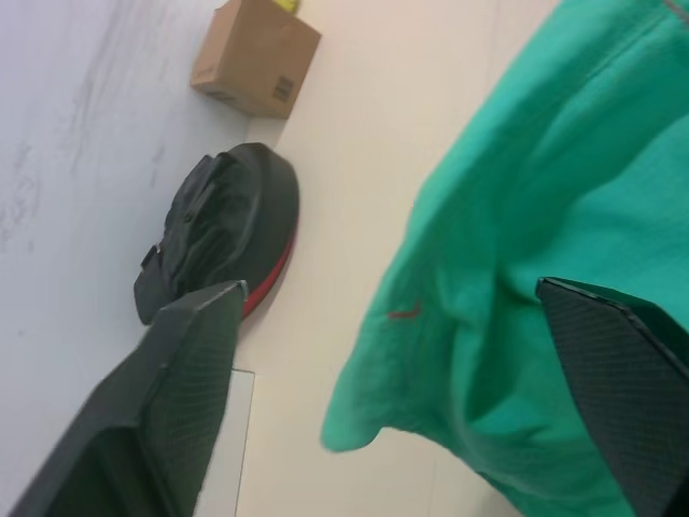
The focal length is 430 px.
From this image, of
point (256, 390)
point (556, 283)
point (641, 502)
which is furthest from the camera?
point (256, 390)

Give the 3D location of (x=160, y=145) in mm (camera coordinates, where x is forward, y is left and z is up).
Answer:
(549, 240, 146)

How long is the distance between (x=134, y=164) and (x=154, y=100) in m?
0.091

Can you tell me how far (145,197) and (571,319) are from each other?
1.791ft

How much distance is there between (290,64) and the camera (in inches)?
19.52

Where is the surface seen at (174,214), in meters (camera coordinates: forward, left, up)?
(0.474, 0.191, 0.048)

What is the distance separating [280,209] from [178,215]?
0.132m

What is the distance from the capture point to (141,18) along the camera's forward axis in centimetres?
54.9

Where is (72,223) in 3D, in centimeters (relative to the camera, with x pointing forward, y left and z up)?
(49.2, 32.0, 4.0)

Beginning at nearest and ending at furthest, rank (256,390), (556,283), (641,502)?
1. (641,502)
2. (556,283)
3. (256,390)

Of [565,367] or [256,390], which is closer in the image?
[565,367]

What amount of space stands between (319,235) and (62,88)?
1.250ft

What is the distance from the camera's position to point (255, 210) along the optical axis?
40.1 centimetres

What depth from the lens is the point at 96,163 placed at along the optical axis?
510mm

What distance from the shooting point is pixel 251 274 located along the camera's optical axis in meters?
0.402

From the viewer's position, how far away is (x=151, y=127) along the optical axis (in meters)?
0.545

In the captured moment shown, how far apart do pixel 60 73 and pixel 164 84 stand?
4.55 inches

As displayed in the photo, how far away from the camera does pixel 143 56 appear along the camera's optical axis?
0.547m

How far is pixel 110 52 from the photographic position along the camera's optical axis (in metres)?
0.528

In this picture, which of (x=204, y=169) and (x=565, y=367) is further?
(x=204, y=169)

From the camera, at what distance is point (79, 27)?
51.2 cm

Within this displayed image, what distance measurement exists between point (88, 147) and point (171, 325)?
0.540m

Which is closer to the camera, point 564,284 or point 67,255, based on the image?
point 564,284
